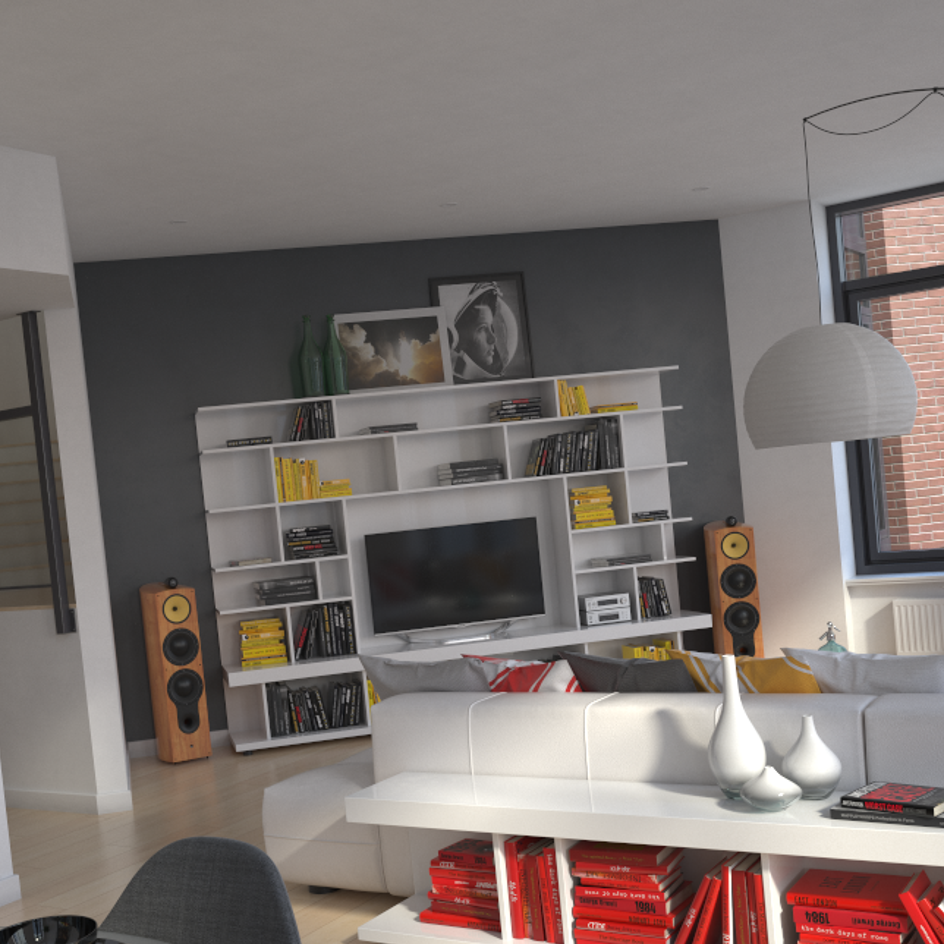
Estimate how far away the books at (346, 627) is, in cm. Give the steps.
Edges: (343, 602), (351, 654)
Physical size ≈ 32.3 cm
Size in the image = √((351 - 343)² + (654 - 602)²) = 53 px
Focal length ≈ 1300 px
Depth = focal length · physical size / size in the image = 1300 · 32.3 / 53 = 792.3 cm
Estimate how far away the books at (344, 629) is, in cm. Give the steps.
Edges: (341, 604), (346, 654)
Physical size ≈ 30.5 cm
Size in the image = √((346 - 341)² + (654 - 604)²) = 50 px
Depth = focal length · physical size / size in the image = 1300 · 30.5 / 50 = 793.0 cm
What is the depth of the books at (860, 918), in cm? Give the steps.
Edges: (792, 915), (913, 924)
Physical size ≈ 31.8 cm
Size in the image = √((913 - 792)² + (924 - 915)²) = 121 px
Depth = focal length · physical size / size in the image = 1300 · 31.8 / 121 = 341.7 cm
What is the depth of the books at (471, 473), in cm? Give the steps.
Edges: (436, 474), (504, 468)
Physical size ≈ 42.4 cm
Size in the image = √((504 - 436)² + (474 - 468)²) = 68 px
Depth = focal length · physical size / size in the image = 1300 · 42.4 / 68 = 810.6 cm
